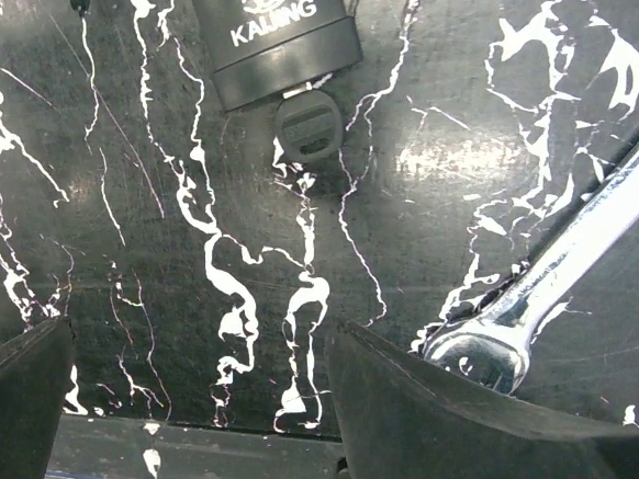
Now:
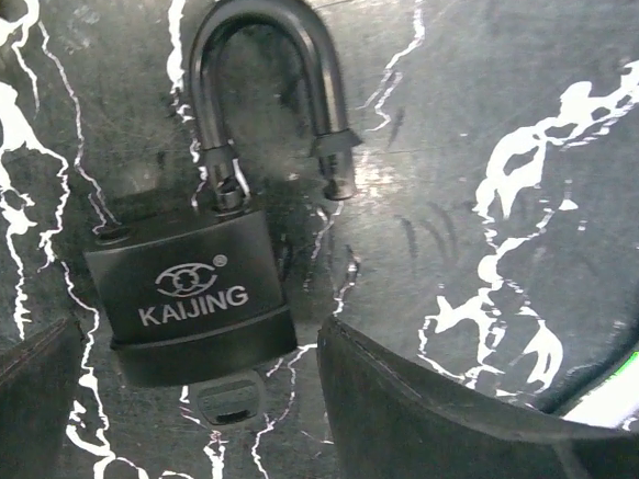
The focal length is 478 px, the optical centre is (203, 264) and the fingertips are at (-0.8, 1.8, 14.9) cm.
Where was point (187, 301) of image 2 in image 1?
[267, 16]
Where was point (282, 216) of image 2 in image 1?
out of view
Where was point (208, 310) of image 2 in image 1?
[284, 23]
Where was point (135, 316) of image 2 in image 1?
[228, 39]
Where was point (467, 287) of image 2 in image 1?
[528, 4]
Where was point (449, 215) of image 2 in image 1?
out of view
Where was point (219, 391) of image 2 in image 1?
[300, 120]
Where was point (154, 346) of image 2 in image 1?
[243, 62]
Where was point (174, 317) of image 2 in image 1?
[257, 33]
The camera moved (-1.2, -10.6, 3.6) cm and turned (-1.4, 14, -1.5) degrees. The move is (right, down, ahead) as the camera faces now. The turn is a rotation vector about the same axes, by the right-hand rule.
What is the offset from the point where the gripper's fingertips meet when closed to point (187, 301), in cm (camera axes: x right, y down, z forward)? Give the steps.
Match in image 1: (267, 16)
Lens distortion: small
Corrected for the turn = (267, 16) rotated by (1.4, -14, 1.5) degrees = (156, 2)
Shift in y = 2 − 301 = -299 px
Pixels from centre = 2 − 264 = -262 px
Depth = (focal length × move down − pixels from centre × move ahead) ÷ shift = (478 × (-10.6) − (-262) × 3.6) ÷ (-299) = (-5066.8 − (-943.2)) ÷ (-299) = -4123.6 ÷ (-299) = 13.8 cm
Right of the camera = (x − centre x) × depth ÷ focal length = (187 − 203) × 13.8 ÷ 478 = -0.5 cm
Down from the camera = (y − centre y) × depth ÷ focal length = (301 − 264) × 13.8 ÷ 478 = 1.1 cm
From the fingertips = (right, down, depth) − fingertips = (-0.5, 1.1, 13.8) − (-0.8, 1.8, 14.9) = (0.3, -0.7, -1.1) cm
Between the fingers? maybe
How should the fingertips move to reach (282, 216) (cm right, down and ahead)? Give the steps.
Match in image 1: out of view, so can't triangulate
Estimated depth ≈ 15.1 cm
Right of the camera = (x − centre x) × depth ÷ focal length = (282 − 203) × 15.1 ÷ 478 = 2.5 cm
Down from the camera = (y − centre y) × depth ÷ focal length = (216 − 264) × 15.1 ÷ 478 = -1.5 cm
From the fingertips = (right, down, depth) − fingertips = (2.5, -1.5, 15.1) − (-0.8, 1.8, 14.9) = (3.3, -3.3, 0.2) cm
Between the fingers? no
